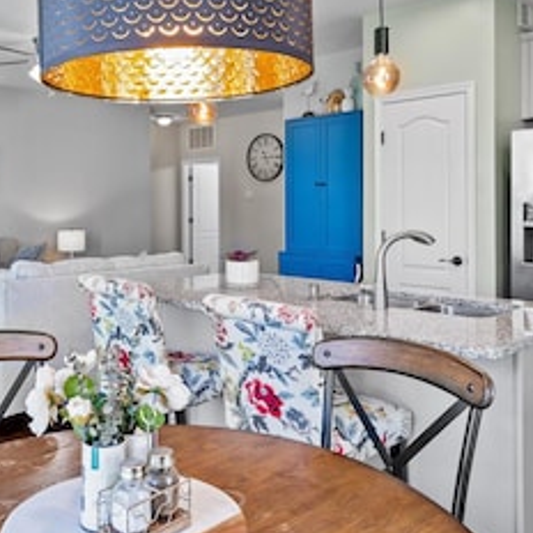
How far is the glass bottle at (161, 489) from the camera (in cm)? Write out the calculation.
Opposite edges: (158, 447), (170, 520)
Real size ~ 12.6 cm
Size in pixels = sqrt((170 - 158)**2 + (520 - 447)**2) = 74 px
Focal length ~ 630 px
Depth = focal length * real size / size in pixels = 630 * 12.6 / 74 = 107.3 cm
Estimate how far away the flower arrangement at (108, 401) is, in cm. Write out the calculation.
Opposite edges: (28, 425), (186, 385)
Real size ~ 28.3 cm
Size in pixels = sqrt((186 - 28)**2 + (425 - 385)**2) = 163 px
Depth = focal length * real size / size in pixels = 630 * 28.3 / 163 = 109.4 cm
